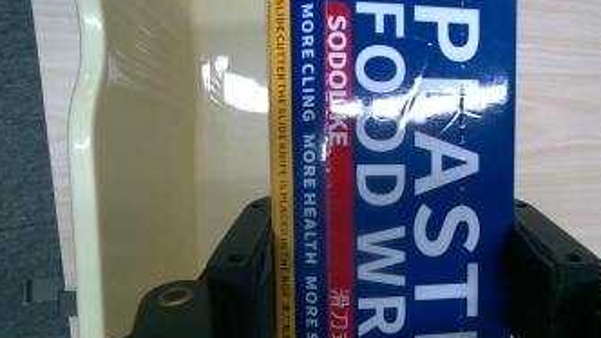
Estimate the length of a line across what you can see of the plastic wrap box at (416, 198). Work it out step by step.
Physical size ~ 4.8 cm
Opposite edges: (294, 198), (513, 198)
Size in pixels = 513 - 294 = 219 px
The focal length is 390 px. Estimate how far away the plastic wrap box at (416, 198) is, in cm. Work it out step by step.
Depth = focal length * physical size / size in pixels = 390 * 4.8 / 219 = 8.5 cm
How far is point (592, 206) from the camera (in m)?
0.376
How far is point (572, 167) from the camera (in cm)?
36.7
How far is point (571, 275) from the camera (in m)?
0.072
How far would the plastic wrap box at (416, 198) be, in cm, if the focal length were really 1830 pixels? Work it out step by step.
Depth = focal length * physical size / size in pixels = 1830 * 4.8 / 219 = 40.1 cm
